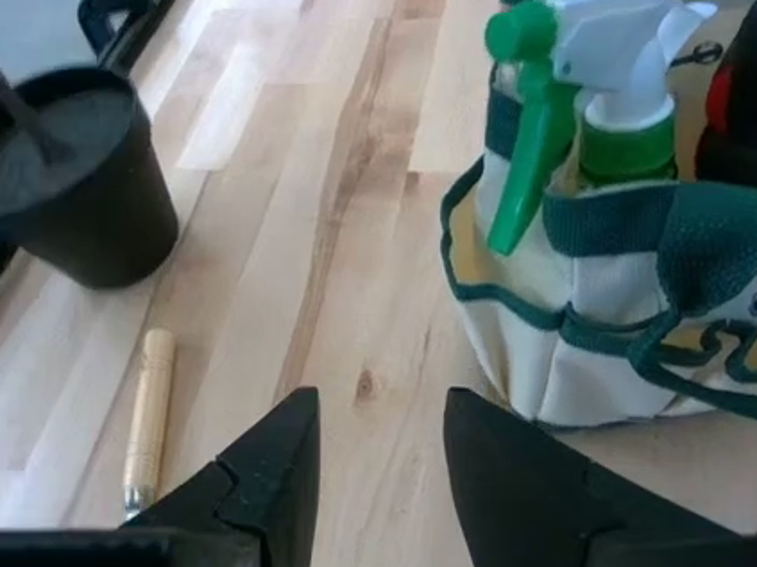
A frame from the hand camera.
### Would the handle at (153, 396) need a longer hook than the spray bottle at (595, 40) to pull it in to the camera?
yes

### A guess about which side of the spray bottle at (595, 40) the handle at (153, 396) is on turned out incorrect. Which side was guessed, left or right?
right

### Would the spray bottle at (595, 40) need a longer hook than the handle at (153, 396) to pull it in to the camera?
no

### Turn the picture a quarter turn clockwise: would the spray bottle at (595, 40) be below or above the handle at (153, 396)?
below

### Scanning sideways across the image, starting from which edge, left or right, would the bag at (689, 297) turn up sooner?
right

### In a 1x2 grid whose cells are indexed by decreasing x, which cell contains the bag at (689, 297), column 1 or column 0?
column 0

